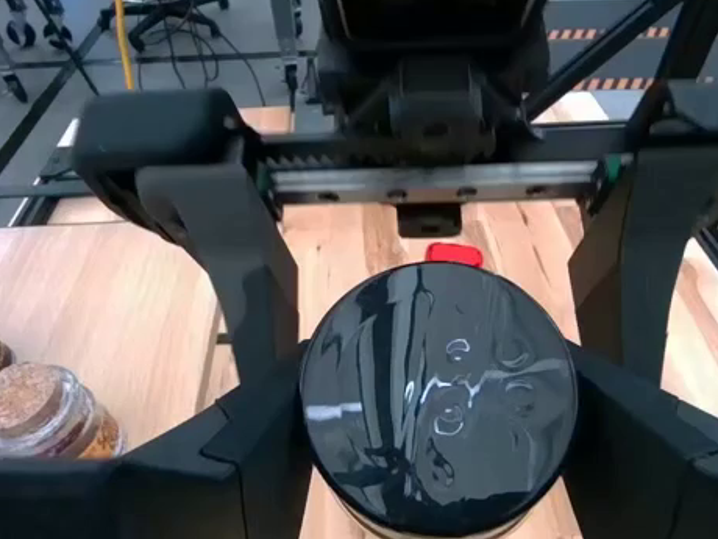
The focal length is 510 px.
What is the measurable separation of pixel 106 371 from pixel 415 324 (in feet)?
0.811

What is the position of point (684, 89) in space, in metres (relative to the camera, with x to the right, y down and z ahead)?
(0.078, -0.043, 0.115)

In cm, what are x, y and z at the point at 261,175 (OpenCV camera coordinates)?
(-2.6, -2.5, 14.0)

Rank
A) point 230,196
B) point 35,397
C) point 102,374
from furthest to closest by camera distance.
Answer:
point 102,374 > point 35,397 > point 230,196

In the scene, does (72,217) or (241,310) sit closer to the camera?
(241,310)

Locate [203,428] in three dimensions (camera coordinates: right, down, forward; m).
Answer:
(-0.020, 0.021, 0.067)

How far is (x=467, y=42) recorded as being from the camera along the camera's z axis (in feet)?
0.407

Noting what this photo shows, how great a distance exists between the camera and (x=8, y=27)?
2419 millimetres

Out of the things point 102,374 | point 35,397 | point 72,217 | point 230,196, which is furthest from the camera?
point 72,217

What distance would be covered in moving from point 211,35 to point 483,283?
2.933m

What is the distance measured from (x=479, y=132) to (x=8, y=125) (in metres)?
2.506

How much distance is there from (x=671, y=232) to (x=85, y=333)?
11.70 inches

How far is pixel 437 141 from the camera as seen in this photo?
0.130 meters

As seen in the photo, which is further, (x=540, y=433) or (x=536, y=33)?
(x=536, y=33)

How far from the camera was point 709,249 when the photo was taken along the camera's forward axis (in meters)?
0.525

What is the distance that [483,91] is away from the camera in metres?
0.126

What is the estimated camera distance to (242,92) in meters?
2.260

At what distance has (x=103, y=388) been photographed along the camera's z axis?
0.272 meters

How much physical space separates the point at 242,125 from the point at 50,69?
2.802m

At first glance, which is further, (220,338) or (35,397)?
(220,338)

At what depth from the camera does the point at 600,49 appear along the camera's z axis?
20.88 inches

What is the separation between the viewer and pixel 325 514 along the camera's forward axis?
1.183ft

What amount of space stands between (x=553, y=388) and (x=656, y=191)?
6.6cm
